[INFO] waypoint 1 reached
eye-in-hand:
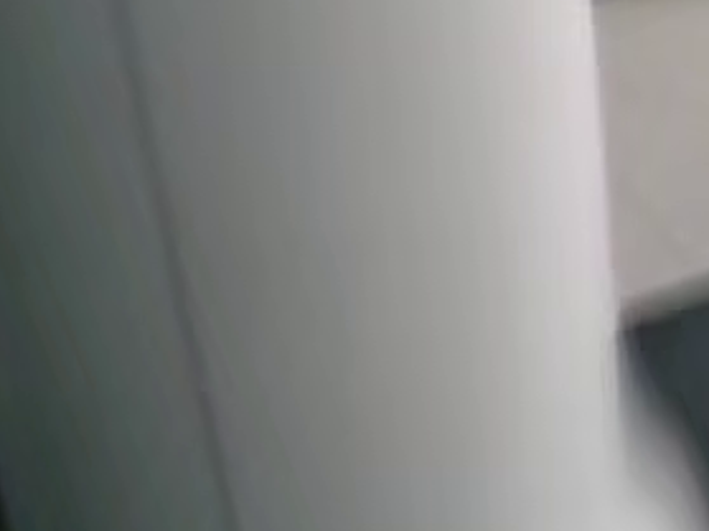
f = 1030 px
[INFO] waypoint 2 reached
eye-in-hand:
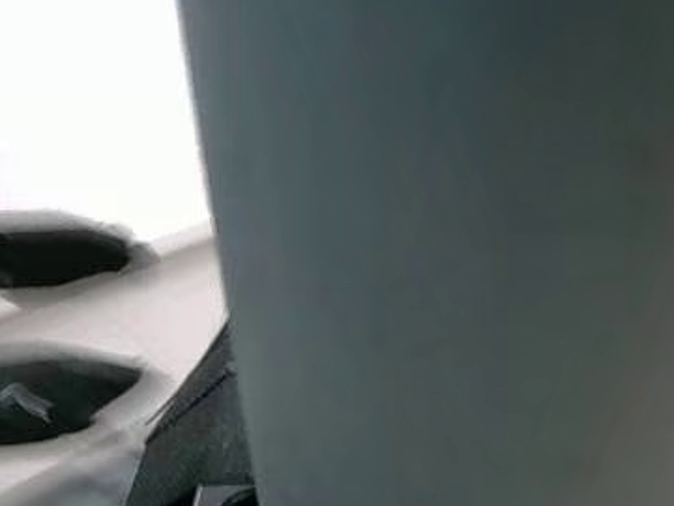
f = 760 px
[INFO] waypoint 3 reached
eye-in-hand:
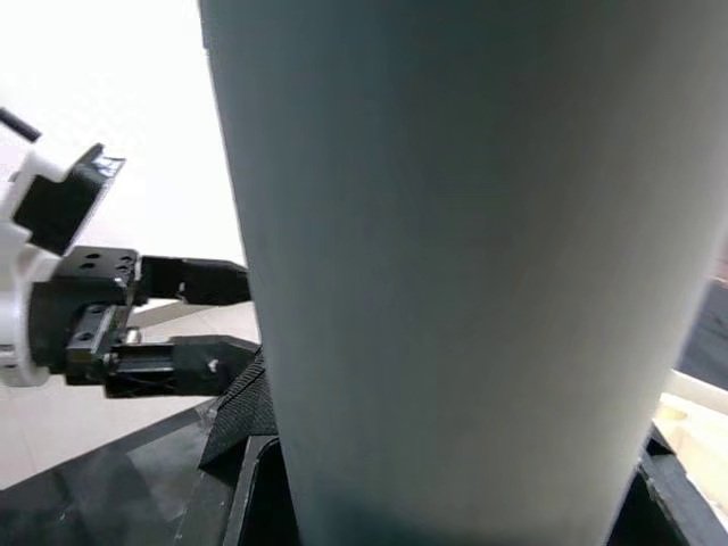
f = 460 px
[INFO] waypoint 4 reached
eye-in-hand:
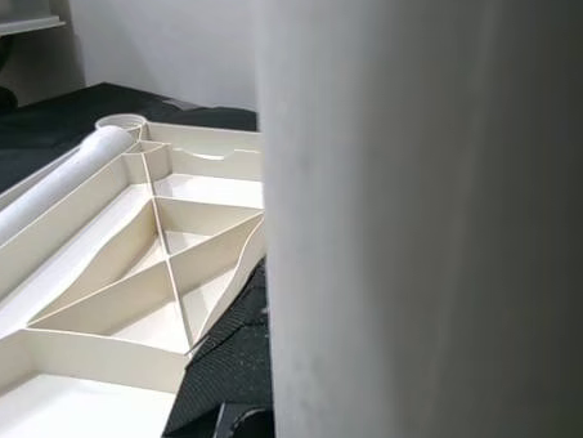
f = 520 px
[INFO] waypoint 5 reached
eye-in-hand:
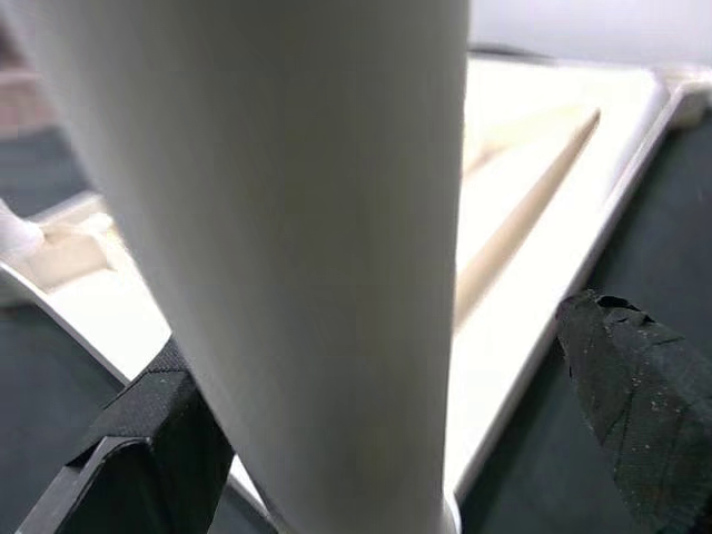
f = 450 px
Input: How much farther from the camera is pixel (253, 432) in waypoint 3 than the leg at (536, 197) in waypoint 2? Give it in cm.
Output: 2.5
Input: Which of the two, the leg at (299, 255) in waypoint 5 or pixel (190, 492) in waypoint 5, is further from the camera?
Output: pixel (190, 492) in waypoint 5
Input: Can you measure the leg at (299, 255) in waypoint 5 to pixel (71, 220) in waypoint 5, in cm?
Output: 36.5
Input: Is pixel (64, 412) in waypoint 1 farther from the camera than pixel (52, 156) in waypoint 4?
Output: no
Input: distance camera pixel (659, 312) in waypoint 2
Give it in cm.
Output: 4.3
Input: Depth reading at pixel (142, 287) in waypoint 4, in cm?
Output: 33.5
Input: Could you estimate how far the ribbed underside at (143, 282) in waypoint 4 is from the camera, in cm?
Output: 33.6
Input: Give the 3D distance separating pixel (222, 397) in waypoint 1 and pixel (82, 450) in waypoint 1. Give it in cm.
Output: 1.0
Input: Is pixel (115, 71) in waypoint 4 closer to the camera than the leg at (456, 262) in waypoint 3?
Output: no
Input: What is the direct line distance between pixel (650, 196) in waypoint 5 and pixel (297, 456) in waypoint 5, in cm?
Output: 32.7
